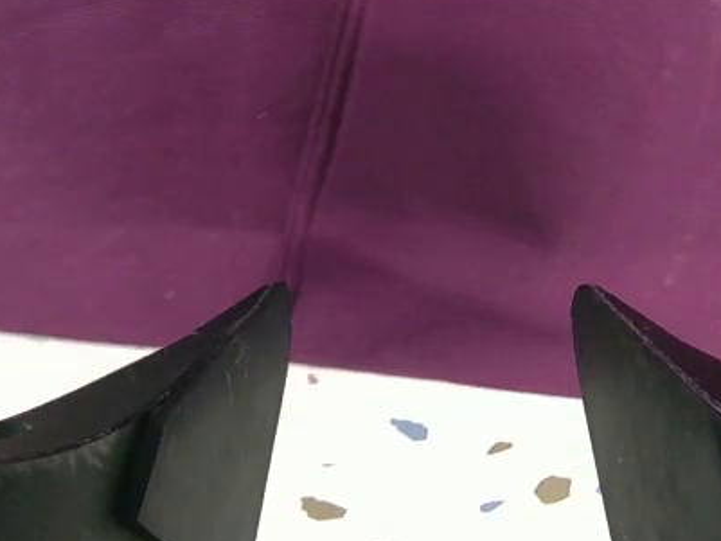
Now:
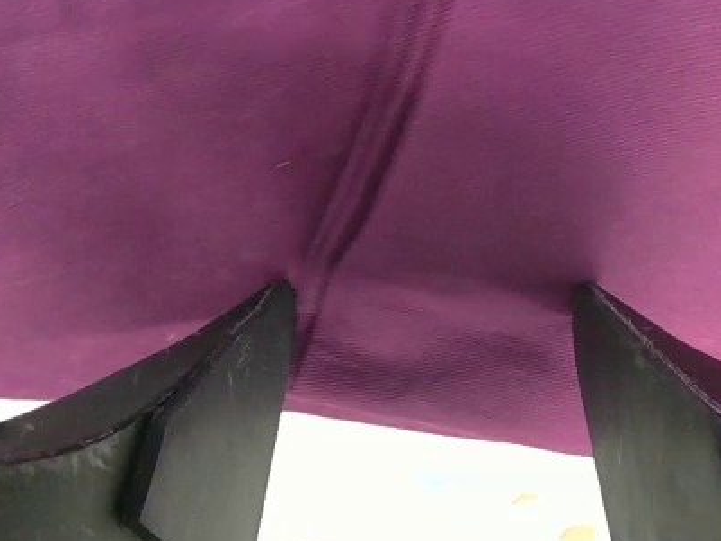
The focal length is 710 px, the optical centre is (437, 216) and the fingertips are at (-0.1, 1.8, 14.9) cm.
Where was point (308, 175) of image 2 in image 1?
[283, 135]
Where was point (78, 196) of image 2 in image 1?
[94, 148]
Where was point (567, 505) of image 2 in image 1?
[540, 455]
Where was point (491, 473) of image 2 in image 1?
[466, 417]
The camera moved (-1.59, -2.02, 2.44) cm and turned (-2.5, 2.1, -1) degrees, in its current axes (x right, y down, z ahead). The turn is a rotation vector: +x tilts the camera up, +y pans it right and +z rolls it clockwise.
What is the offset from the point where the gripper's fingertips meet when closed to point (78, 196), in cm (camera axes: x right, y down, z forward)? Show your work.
Match in image 1: (94, 148)
Lens distortion: small
With the camera's turn undone = (94, 148) rotated by (2.5, -2.1, 1) degrees = (61, 109)
Disparity in y = 109 - 196 = -87 px
Pixels from centre = 109 - 216 = -107 px
Depth = (focal length · move down - pixels from centre · move ahead) / disparity = (710 · (-2.02) - (-107) · 2.44) / (-87) = (-1434.2 - (-261.08)) / (-87) = -1173.12 / (-87) = 13.5 cm
Right of the camera = (x - centre x) · depth / focal length = (78 - 437) · 13.5 / 710 = -6.8 cm
Down from the camera = (y - centre y) · depth / focal length = (196 - 216) · 13.5 / 710 = -0.4 cm
From the fingertips = (right, down, depth) - fingertips = (-6.8, -0.4, 13.5) - (-0.1, 1.8, 14.9) = (-6.7, -2.2, -1.4) cm
Between the fingers? no
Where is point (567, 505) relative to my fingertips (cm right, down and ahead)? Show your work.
Match in image 1: (540, 455)
Lens distortion: small
With the camera's turn undone = (540, 455) rotated by (2.5, -2.1, 1) degrees = (509, 421)
Disparity in y = 421 - 505 = -84 px
Pixels from centre = 421 - 216 = 205 px
Depth = (focal length · move down - pixels from centre · move ahead) / disparity = (710 · (-2.02) - 205 · 2.44) / (-84) = (-1434.2 - 500.2) / (-84) = -1934.4 / (-84) = 23.0 cm
Right of the camera ≈ 4.3 cm
Down from the camera ≈ 9.5 cm
From the fingertips = (right, down, depth) - fingertips = (4.3, 9.5, 23.0) - (-0.1, 1.8, 14.9) = (4.4, 7.7, 8.1) cm
Between the fingers? no
